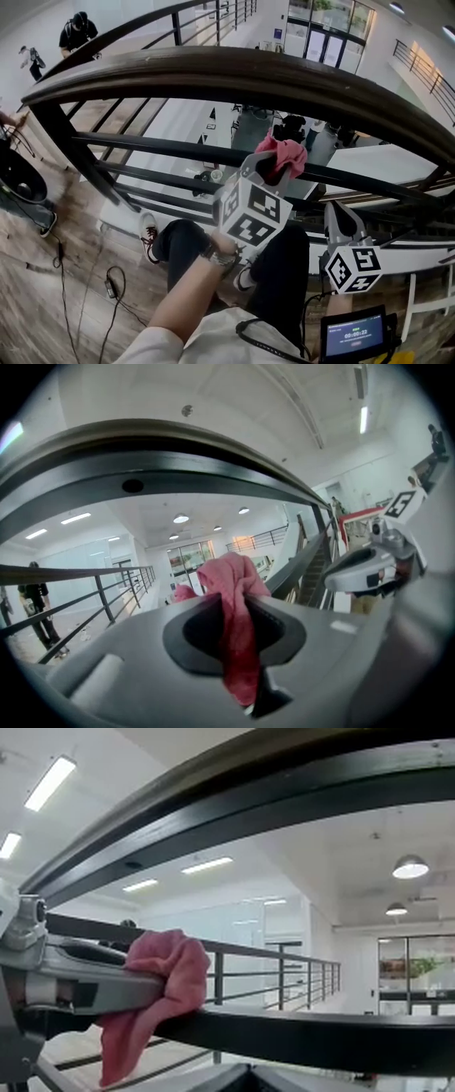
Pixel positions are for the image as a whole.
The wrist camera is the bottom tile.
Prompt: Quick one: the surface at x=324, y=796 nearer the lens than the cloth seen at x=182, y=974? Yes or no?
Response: yes

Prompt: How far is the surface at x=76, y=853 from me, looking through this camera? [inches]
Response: 12.3 in

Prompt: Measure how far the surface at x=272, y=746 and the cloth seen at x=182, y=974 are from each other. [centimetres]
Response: 18.9 cm

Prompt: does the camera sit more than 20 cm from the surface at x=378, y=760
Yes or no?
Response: no

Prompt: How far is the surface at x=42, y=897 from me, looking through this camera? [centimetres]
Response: 41.6 cm

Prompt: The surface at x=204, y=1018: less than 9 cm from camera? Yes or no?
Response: no

